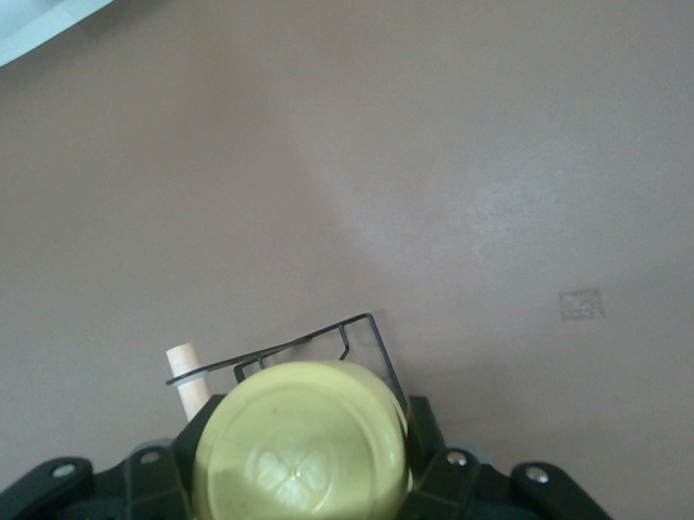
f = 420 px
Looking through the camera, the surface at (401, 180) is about 36.0cm away.
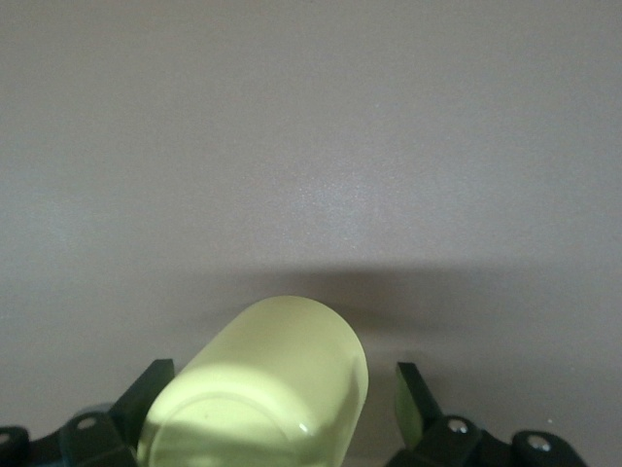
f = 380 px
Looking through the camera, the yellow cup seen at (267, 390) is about 10.4cm away.
